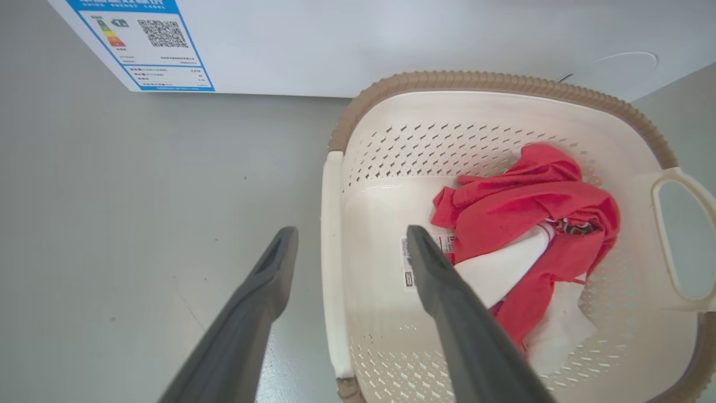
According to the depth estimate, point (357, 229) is 30.2 centimetres from the camera.
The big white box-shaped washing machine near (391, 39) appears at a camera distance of 22.0 centimetres.
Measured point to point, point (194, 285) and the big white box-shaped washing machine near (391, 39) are 29.3 centimetres apart.
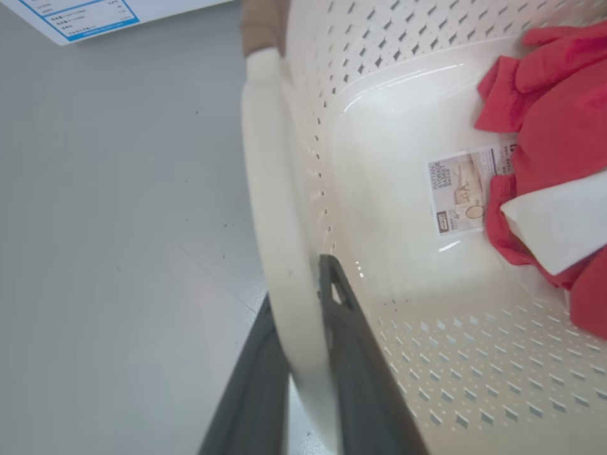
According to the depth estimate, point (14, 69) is 23.2 centimetres from the camera.
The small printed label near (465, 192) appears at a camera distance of 21.1 centimetres.
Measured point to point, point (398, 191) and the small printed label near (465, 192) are 4.8 centimetres apart.
